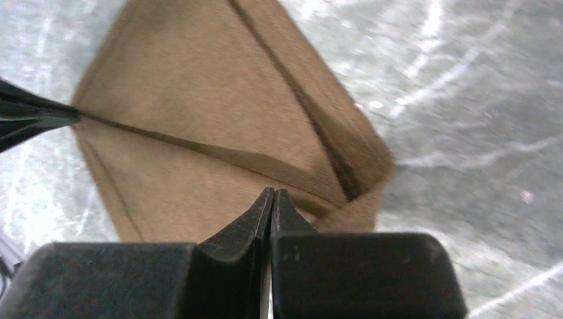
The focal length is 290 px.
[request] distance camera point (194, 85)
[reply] around 0.216 meters
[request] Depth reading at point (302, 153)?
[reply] around 0.184 meters
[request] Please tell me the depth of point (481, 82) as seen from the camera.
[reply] around 0.136 meters
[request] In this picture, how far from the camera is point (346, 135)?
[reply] around 0.170 meters
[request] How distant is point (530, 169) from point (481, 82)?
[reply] around 0.046 meters
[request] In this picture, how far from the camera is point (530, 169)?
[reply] around 0.134 meters
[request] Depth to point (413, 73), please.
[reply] around 0.149 meters
